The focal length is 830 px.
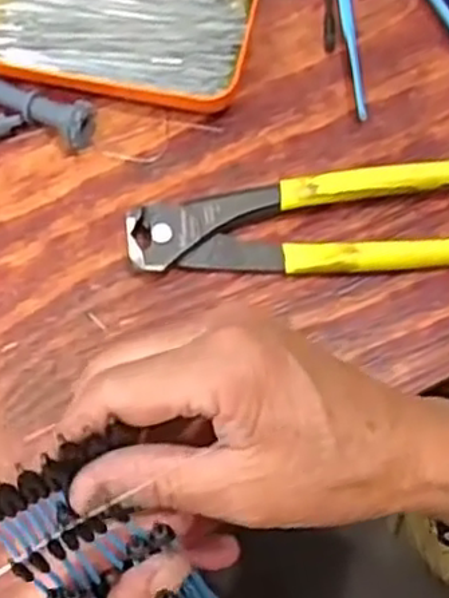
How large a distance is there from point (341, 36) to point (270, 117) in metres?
0.06

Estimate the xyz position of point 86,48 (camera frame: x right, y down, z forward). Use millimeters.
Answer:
(-70, -127, 434)

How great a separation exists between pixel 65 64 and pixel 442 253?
0.684ft

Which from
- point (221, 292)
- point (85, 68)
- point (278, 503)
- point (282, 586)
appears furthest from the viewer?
point (282, 586)

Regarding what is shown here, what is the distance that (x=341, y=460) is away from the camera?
0.883ft

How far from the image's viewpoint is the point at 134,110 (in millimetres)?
423

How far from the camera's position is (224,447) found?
0.898 ft

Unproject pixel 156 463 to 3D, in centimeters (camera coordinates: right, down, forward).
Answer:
(-2.3, 5.6, 27.6)

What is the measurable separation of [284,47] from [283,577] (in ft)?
1.14

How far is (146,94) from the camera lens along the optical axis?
16.59 inches

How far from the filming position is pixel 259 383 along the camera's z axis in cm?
26.8

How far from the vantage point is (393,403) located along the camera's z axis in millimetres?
287

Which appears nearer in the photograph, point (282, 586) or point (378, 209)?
point (378, 209)

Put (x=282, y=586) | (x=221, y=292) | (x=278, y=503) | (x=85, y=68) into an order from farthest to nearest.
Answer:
(x=282, y=586) → (x=85, y=68) → (x=221, y=292) → (x=278, y=503)

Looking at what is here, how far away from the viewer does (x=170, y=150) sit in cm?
41.6

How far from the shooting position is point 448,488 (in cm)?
27.8

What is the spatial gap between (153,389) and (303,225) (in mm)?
158

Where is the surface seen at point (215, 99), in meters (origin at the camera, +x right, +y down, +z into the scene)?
(-0.005, -0.096, 0.412)

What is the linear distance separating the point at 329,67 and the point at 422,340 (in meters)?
0.15

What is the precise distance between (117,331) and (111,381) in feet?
0.34

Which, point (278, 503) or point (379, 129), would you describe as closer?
point (278, 503)

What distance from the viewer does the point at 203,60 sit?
42.7 cm

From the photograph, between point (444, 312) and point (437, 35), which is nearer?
point (444, 312)
